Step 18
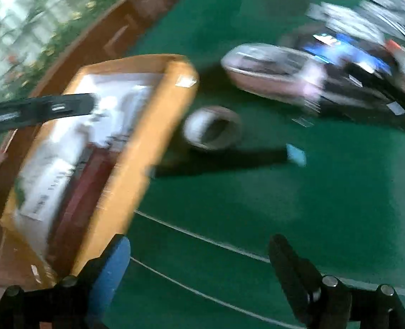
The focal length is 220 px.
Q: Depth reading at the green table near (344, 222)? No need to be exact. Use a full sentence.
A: From the viewpoint of this photo, the green table near (344, 222) is 14 cm away.
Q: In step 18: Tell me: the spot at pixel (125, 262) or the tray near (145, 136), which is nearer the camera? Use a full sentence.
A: Between the tray near (145, 136) and the spot at pixel (125, 262), the nearer to the camera turns out to be the spot at pixel (125, 262).
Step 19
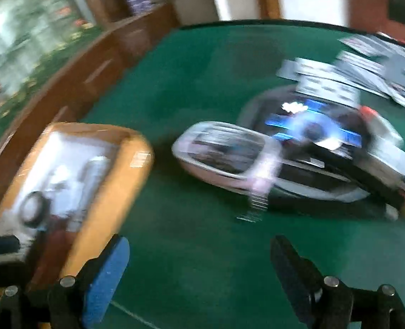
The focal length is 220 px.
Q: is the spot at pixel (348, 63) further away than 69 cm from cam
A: No.
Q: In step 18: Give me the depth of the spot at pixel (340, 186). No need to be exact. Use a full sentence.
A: The camera is separated from the spot at pixel (340, 186) by 16 cm.
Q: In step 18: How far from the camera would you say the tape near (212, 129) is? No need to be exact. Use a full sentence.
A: The tape near (212, 129) is at a depth of 23 cm.
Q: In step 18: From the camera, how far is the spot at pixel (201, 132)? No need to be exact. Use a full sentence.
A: The spot at pixel (201, 132) has a depth from the camera of 23 cm.
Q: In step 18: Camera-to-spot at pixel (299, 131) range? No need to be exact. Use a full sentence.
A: The scene depth at the spot at pixel (299, 131) is 19 cm.
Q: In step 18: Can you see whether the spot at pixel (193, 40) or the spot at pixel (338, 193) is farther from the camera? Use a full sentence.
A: Between the spot at pixel (193, 40) and the spot at pixel (338, 193), the object deeper in the scene is the spot at pixel (193, 40).
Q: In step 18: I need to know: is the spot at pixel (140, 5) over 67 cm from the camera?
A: Yes.
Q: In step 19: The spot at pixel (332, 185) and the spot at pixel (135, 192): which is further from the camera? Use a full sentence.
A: Of the spot at pixel (332, 185) and the spot at pixel (135, 192), the camera is farther from the spot at pixel (135, 192).
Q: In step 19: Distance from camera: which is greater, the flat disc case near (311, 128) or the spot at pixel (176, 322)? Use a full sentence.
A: Of the flat disc case near (311, 128) and the spot at pixel (176, 322), the more remote from the camera is the flat disc case near (311, 128).
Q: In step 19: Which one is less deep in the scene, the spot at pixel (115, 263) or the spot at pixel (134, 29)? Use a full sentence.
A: Depth-wise, of the spot at pixel (115, 263) and the spot at pixel (134, 29), the nearer is the spot at pixel (115, 263).
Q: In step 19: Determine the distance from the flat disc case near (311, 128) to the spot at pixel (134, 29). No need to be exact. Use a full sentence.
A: The distance from the flat disc case near (311, 128) to the spot at pixel (134, 29) is 137 cm.
